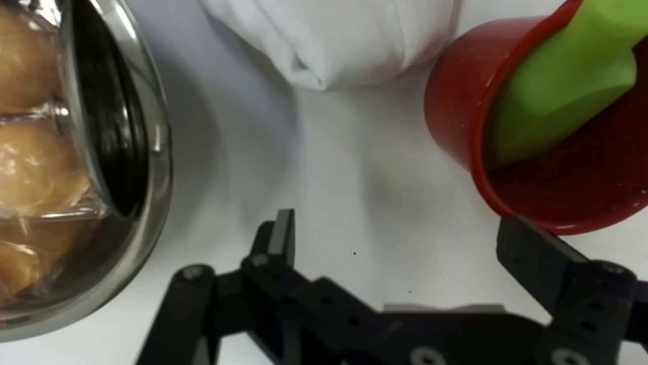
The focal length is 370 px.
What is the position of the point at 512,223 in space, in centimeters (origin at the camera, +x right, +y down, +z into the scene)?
(7.5, 1.6, 14.9)

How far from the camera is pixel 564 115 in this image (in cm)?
13.9

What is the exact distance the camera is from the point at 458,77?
16.0 cm

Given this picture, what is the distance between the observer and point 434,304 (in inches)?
10.59

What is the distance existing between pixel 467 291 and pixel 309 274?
0.375 ft

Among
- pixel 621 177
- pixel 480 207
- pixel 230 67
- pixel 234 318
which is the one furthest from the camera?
pixel 480 207

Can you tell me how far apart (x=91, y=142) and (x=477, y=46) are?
0.527 feet

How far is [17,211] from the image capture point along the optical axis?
6.35 inches

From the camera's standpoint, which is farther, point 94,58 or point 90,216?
point 90,216

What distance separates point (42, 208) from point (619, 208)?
247mm

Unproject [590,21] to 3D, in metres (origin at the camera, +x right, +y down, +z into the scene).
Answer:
(0.074, -0.045, 0.104)

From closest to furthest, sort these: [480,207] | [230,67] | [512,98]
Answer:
1. [512,98]
2. [230,67]
3. [480,207]

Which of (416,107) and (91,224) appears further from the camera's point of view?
(416,107)

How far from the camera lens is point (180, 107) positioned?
0.21m

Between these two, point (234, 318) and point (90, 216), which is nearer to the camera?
point (234, 318)

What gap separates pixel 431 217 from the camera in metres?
0.24

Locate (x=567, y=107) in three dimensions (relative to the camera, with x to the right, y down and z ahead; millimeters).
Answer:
(87, -27, 133)

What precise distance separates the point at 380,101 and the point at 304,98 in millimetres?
44

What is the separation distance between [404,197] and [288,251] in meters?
0.13

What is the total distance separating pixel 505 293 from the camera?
10.56 inches

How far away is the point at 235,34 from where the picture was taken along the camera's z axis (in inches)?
7.77

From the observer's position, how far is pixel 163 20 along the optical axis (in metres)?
0.19

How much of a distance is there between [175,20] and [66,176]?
95 millimetres
